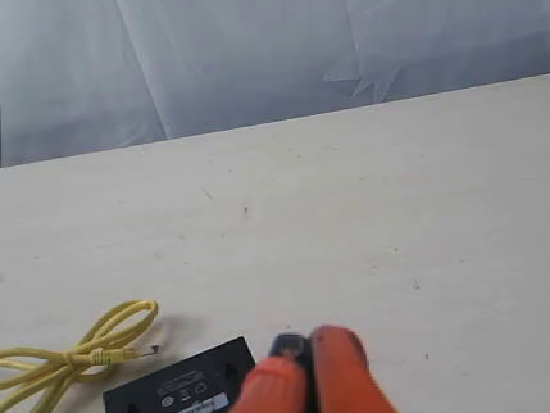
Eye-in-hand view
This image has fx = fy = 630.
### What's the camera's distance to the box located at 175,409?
329mm

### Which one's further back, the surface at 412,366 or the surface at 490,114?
the surface at 490,114

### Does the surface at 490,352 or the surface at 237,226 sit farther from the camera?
the surface at 237,226

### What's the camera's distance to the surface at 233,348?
357mm

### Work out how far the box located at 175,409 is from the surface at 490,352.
173mm

